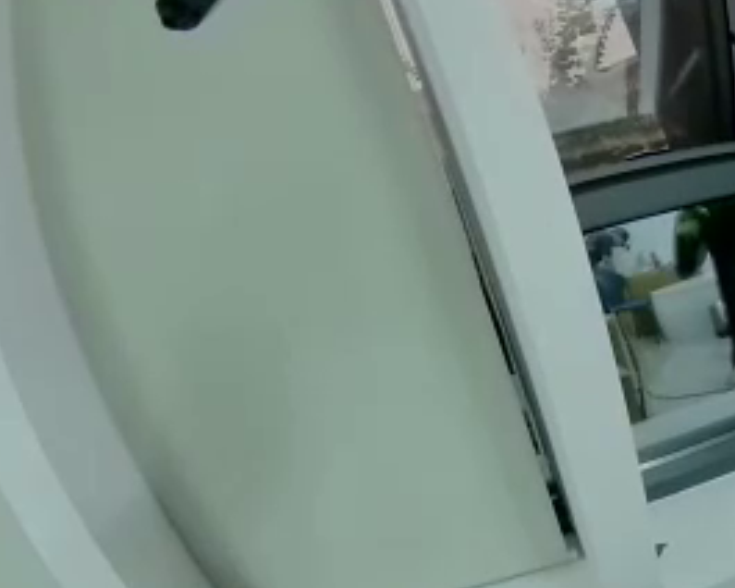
- 40 centimetres: is the surface at [237, 445] farther than that from the camera? Reply YES or NO.
- YES.
- 100 centimetres: is the surface at [472, 106] farther than that from the camera? Reply YES or NO.
- NO.
- 100 centimetres: is the surface at [217, 436] farther than that from the camera? Reply YES or NO.
- NO.
- 160 centimetres: is the surface at [373, 201] farther than that from the camera? Reply YES or NO.
- NO.
